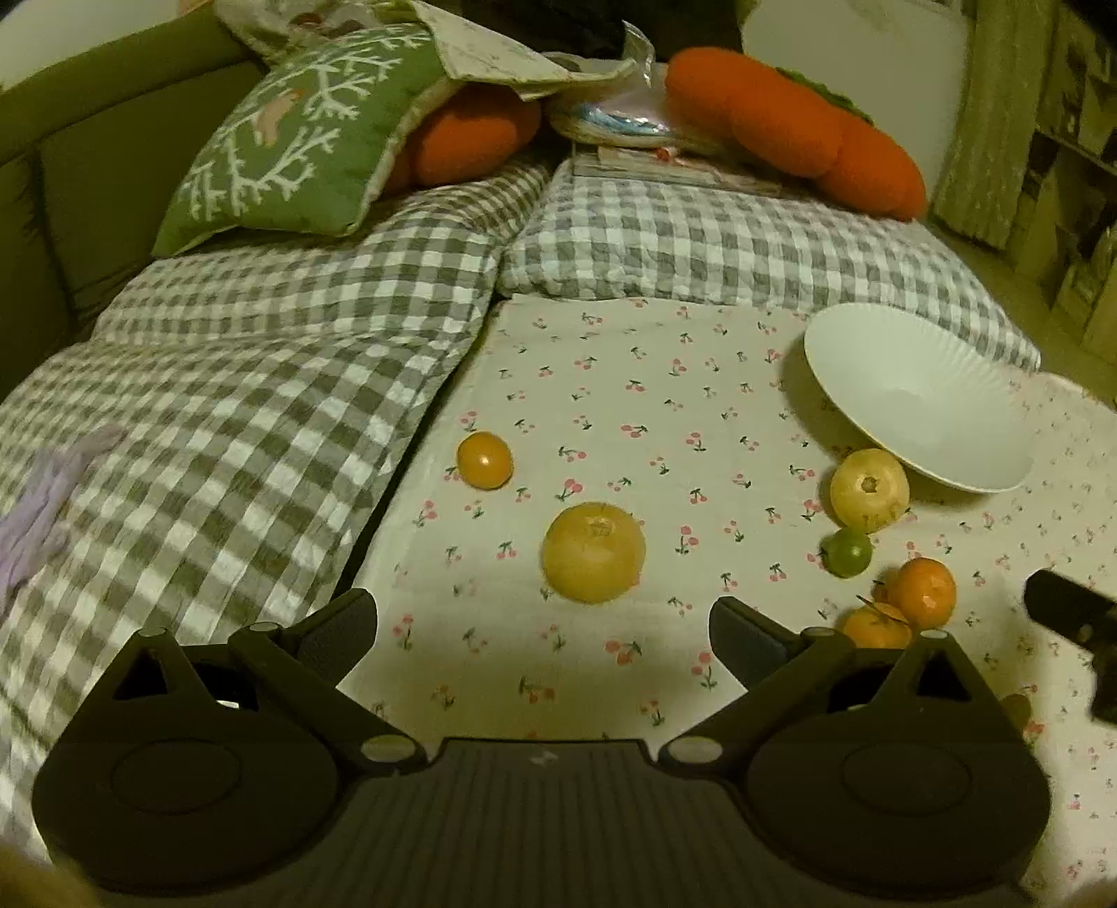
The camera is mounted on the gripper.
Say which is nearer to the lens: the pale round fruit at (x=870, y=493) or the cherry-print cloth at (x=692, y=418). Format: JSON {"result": "pale round fruit"}
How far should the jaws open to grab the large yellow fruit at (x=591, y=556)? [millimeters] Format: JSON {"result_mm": 49}
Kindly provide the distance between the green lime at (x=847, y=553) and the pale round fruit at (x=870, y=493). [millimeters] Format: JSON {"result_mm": 39}
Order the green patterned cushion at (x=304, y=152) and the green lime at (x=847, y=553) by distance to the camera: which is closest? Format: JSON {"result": "green lime"}
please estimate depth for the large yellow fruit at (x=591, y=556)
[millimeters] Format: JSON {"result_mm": 240}
